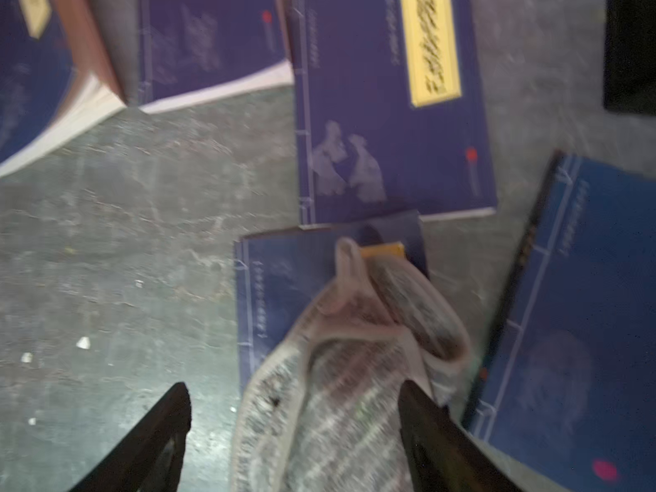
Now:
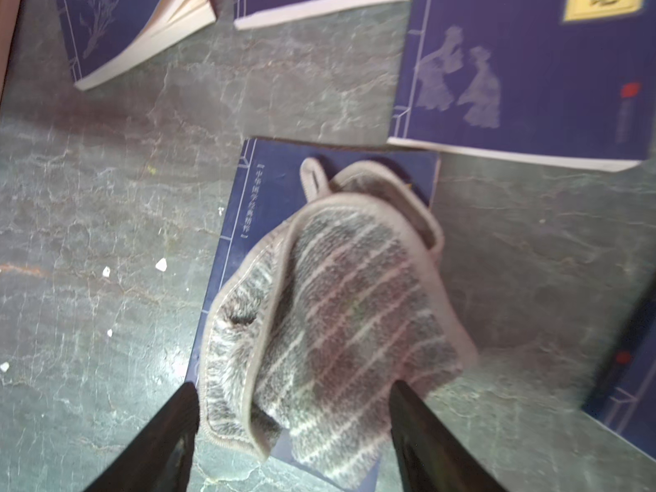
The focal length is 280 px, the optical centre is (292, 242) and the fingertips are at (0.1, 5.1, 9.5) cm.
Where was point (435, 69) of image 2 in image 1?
[325, 160]
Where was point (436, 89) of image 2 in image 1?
[329, 177]
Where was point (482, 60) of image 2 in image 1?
[360, 146]
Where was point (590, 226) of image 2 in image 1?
[450, 263]
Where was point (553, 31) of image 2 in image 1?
[407, 117]
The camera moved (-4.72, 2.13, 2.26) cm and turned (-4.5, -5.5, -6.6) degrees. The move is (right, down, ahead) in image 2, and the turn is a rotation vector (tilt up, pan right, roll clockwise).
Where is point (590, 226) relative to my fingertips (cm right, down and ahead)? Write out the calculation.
In image 1: (450, 263)
Lens distortion: small
Without the rotation = (450, 263) rotated by (4.5, 5.5, 6.6) degrees = (484, 262)
Shift in x = 484 - 590 = -106 px
Pixels from centre = 484 - 292 = 192 px
Depth = (focal length · move right - pixels from centre · move ahead) / shift = (280 · (-4.72) - 192 · 2.26) / (-106) = (-1321.6 - 433.92) / (-106) = -1755.52 / (-106) = 16.6 cm
Right of the camera = (x - centre x) · depth / focal length = (590 - 292) · 16.6 / 280 = 17.7 cm
Down from the camera = (y - centre y) · depth / focal length = (226 - 242) · 16.6 / 280 = -0.9 cm
From the fingertips = (right, down, depth) - fingertips = (17.7, -0.9, 16.6) - (0.1, 5.1, 9.5) = (17.6, -6.0, 7.1) cm
If I closed now, would that point be between the fingertips? no
